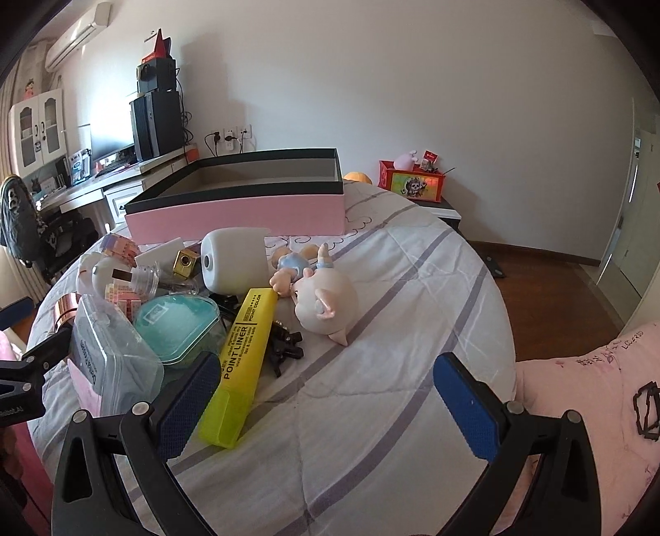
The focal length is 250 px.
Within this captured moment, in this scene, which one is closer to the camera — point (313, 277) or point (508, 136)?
point (313, 277)

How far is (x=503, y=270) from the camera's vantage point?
4.690ft

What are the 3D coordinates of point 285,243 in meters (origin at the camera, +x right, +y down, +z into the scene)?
(-0.041, -0.040, 0.256)

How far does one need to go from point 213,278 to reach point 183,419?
0.11m

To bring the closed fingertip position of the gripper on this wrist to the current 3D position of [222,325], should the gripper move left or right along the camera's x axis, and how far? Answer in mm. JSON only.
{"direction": "left", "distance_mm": 61}

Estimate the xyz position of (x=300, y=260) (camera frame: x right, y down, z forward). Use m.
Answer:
(-0.016, -0.015, 0.170)

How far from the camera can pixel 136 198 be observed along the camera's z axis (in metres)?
0.26

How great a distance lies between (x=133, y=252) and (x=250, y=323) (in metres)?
0.17

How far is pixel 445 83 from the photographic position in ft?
3.19

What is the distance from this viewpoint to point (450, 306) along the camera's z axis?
17.6 centimetres

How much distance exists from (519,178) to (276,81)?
1648mm

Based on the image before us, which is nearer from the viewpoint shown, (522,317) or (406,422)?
(406,422)

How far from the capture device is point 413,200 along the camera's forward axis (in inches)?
47.75

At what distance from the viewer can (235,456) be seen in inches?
3.76

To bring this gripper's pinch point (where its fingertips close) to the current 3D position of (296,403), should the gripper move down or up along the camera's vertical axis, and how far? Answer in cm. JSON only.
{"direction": "down", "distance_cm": 2.7}

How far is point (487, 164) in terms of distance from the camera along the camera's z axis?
123.8 cm

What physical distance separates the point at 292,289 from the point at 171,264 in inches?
4.76

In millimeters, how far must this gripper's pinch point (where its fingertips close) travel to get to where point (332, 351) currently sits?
22

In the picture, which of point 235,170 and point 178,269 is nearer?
point 178,269

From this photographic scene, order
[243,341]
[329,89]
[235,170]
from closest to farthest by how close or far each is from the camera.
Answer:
[243,341] < [235,170] < [329,89]

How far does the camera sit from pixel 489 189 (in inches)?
52.67

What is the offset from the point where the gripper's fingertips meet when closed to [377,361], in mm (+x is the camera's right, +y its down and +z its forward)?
(30, 10, 14)

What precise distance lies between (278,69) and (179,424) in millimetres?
1509

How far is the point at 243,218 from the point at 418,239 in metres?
0.19

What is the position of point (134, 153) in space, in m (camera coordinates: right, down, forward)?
(-1.211, -0.814, 1.114)

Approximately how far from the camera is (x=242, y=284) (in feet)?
0.55

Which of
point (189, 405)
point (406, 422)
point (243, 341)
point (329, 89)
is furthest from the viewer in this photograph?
point (329, 89)
